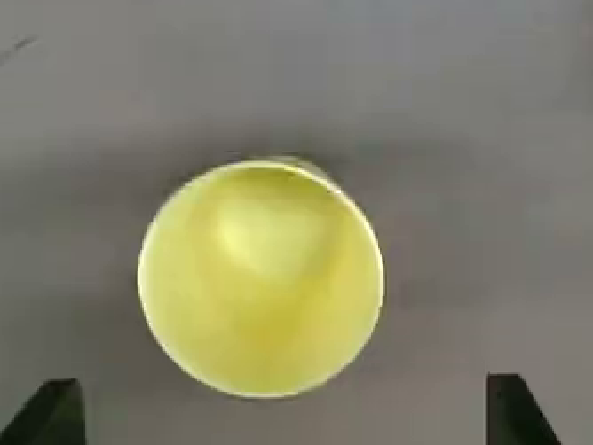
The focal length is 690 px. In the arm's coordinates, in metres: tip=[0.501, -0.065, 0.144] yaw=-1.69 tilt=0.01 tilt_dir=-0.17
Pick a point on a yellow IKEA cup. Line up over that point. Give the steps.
Yellow IKEA cup: pixel (260, 275)
Going straight down, the gripper lands at: (309, 237)
Gap right in the image ≈ -0.021 m
Gap up in the image ≈ -0.017 m
Image right, in the arm's axes = (cos(yaw), sin(yaw)) = (cos(-1.69), sin(-1.69)) = (-0.119, -0.993)
Image up, in the arm's axes = (-sin(yaw), cos(yaw)) = (0.993, -0.119)
Move = gap right × image right + gap up × image up = -0.021 × (-0.119, -0.993) + (-0.017) × (0.993, -0.119) = (-0.014, 0.023) m
Goal = tip + move = (0.501, -0.065) + (-0.014, 0.023) = (0.487, -0.042) m
Length of the move = √((-0.014)² + 0.023²) = 0.027 m
Lined up to begin with (within 0.02 m)? 0.027 ≥ 0.02, so no
